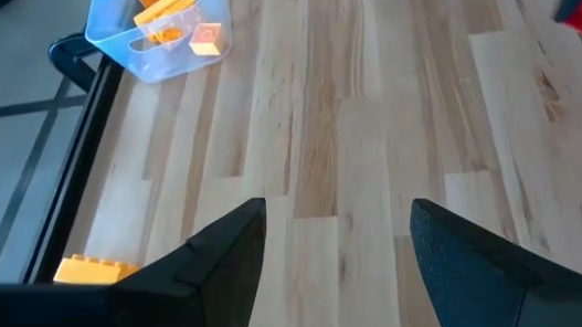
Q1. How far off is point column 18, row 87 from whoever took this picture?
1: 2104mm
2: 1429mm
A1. 1

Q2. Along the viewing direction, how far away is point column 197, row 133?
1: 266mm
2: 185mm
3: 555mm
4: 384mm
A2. 4

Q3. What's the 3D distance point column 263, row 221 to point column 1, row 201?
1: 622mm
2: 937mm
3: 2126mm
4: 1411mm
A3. 3

